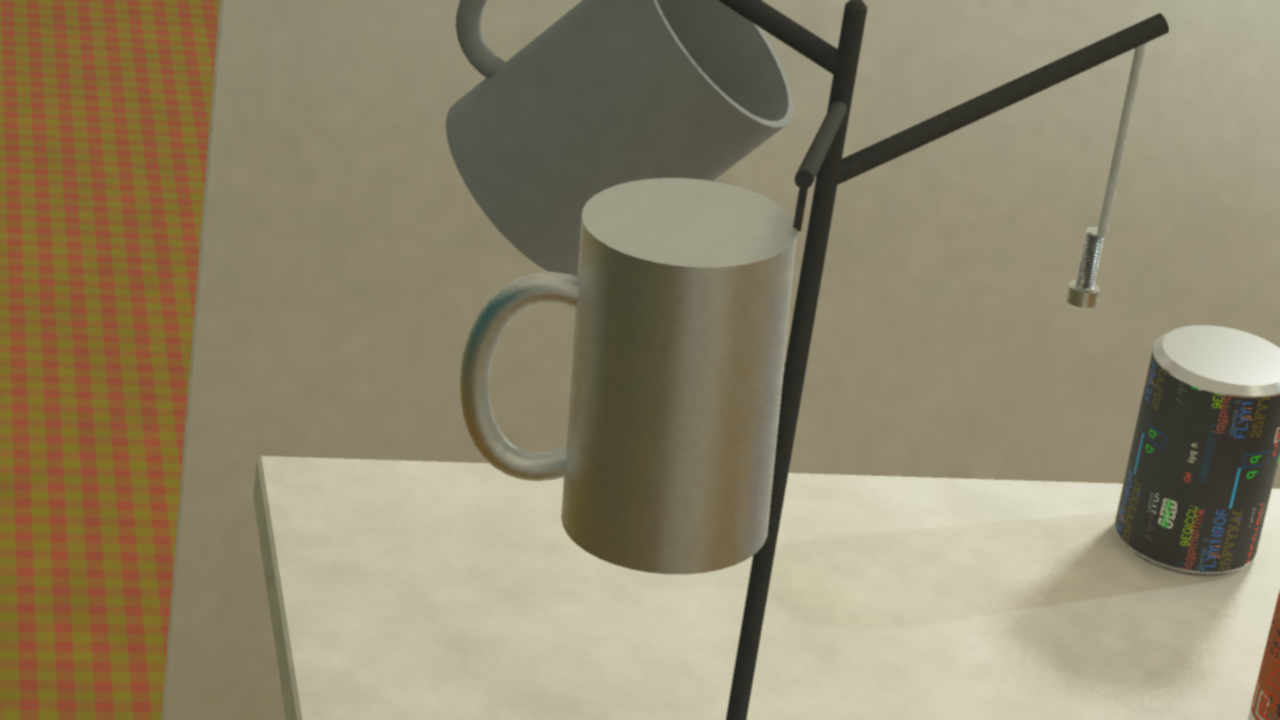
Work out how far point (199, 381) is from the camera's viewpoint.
203 cm.
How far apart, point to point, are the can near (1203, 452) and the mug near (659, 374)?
68 cm.
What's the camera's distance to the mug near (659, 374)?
111 cm.
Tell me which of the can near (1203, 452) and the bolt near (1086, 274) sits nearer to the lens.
The bolt.
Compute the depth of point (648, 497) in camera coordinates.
113 cm.
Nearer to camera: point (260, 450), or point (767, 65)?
Point (767, 65).
